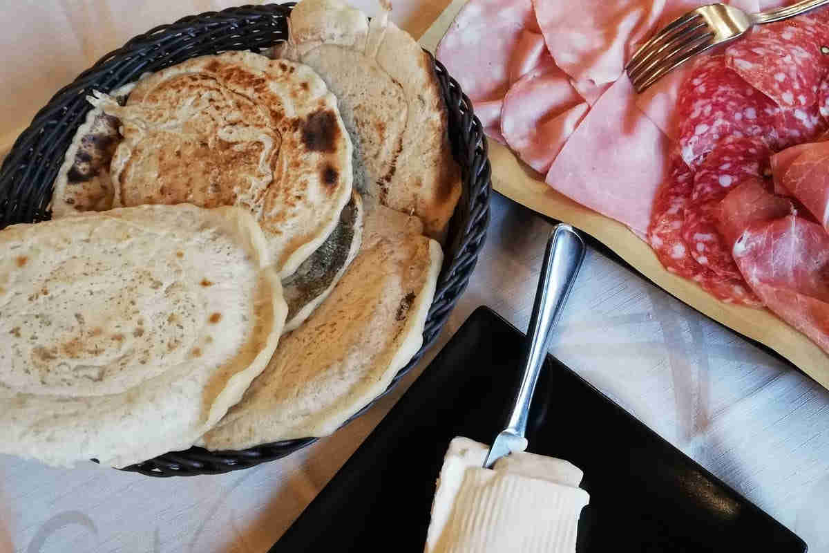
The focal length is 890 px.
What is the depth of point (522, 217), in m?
0.491
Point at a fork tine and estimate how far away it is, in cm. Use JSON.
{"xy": [673, 65], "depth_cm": 45.8}
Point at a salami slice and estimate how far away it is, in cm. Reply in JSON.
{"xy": [678, 247], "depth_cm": 44.4}
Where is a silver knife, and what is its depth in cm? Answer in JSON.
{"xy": [541, 332], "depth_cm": 43.2}
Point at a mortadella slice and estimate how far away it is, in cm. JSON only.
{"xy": [616, 162], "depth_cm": 46.2}
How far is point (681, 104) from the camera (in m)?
0.456
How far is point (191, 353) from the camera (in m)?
0.379
